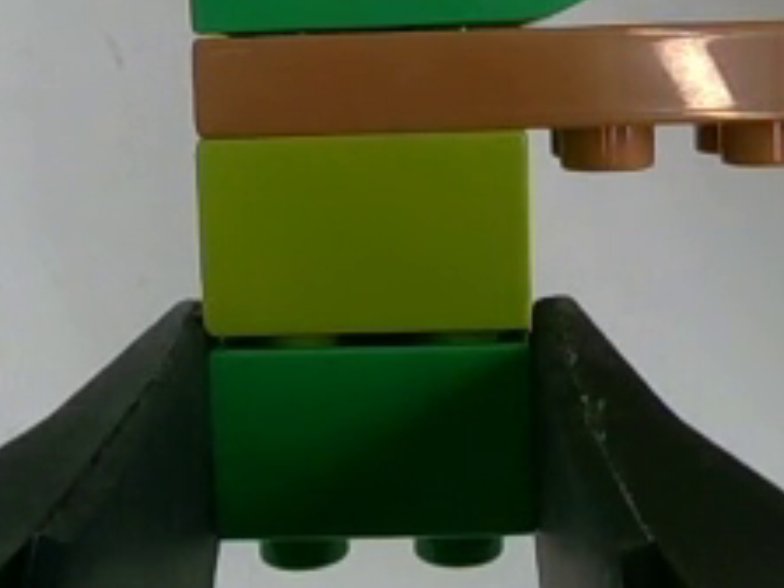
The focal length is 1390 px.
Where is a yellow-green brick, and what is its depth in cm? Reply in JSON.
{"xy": [327, 232], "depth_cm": 13.1}
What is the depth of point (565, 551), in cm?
10.7
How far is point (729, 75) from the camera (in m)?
0.129
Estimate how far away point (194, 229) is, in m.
0.387
